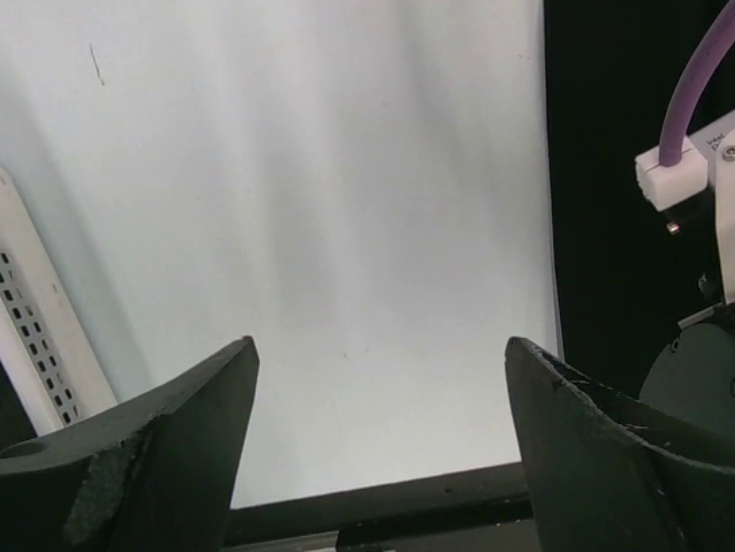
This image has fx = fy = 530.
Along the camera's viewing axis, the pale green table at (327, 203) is 34 cm out.
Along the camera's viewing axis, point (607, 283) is 32 cm out.
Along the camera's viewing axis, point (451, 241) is 33 cm out.
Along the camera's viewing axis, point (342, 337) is 35 cm out.
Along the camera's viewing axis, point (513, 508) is 36 cm out.
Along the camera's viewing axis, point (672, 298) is 32 cm out.
